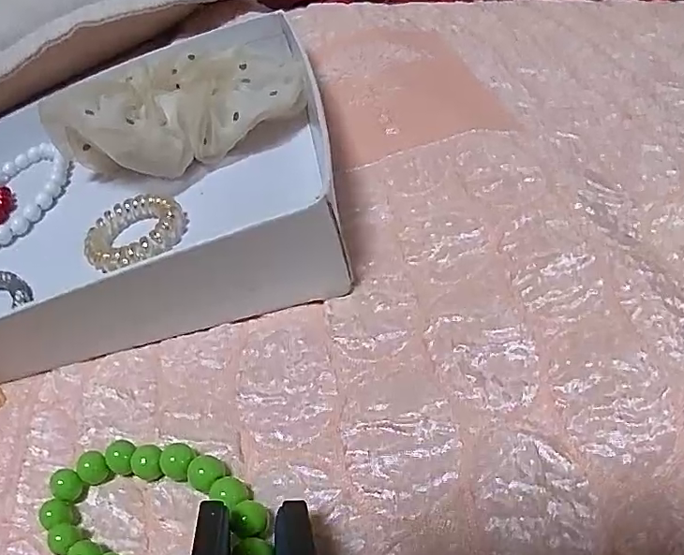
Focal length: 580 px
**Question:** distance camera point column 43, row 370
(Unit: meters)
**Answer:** ~0.178 m.

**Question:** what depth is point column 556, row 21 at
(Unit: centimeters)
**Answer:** ~30.7 cm.

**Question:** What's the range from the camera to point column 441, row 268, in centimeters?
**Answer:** ~17.2 cm.

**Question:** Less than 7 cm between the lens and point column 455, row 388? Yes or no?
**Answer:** No.

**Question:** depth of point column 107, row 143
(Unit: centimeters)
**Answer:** ~22.7 cm.

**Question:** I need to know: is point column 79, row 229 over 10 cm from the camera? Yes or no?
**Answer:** Yes.

